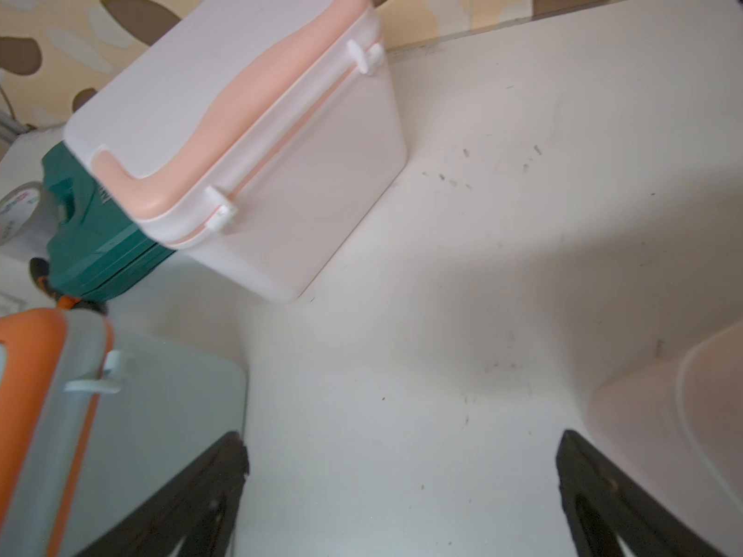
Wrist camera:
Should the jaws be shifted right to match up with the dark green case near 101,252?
Nope
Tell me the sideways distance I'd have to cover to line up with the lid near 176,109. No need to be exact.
Roughly 6 inches left.
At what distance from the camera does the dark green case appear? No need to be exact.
13 inches from the camera.
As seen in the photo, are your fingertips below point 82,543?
Nope.
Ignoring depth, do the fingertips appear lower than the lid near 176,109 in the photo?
Yep.
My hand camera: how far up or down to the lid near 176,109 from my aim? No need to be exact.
3 inches up.
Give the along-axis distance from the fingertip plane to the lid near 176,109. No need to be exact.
It's 7 inches.
